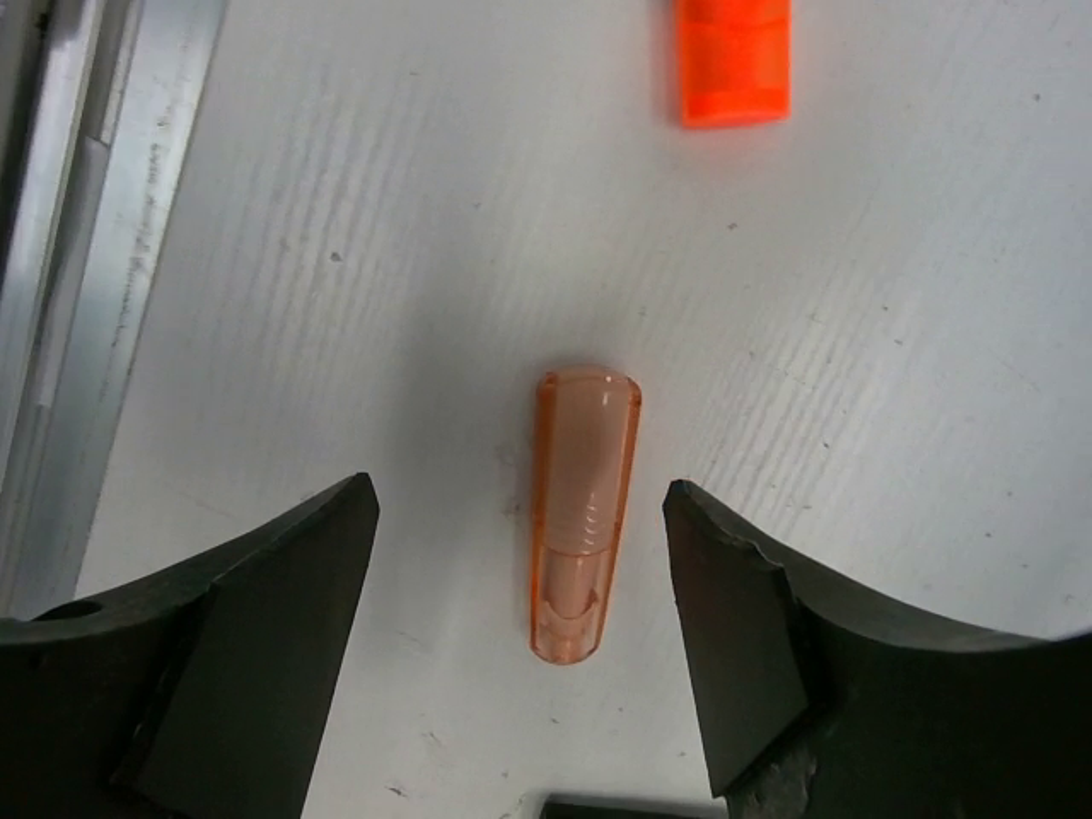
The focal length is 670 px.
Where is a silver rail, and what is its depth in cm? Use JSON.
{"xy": [86, 224], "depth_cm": 16.1}
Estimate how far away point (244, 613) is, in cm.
8.7
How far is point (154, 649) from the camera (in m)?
0.068
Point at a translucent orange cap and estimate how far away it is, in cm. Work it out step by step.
Position in the image: (584, 531)
Endpoints: (574, 662), (590, 365)
Size in the image = sqrt((590 - 574)^2 + (662 - 365)^2) = 297 px
Physical size: about 8.5 cm
Depth = focal length * physical size / size in the image = 670 * 8.5 / 297 = 19.2 cm
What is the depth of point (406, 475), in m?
0.181
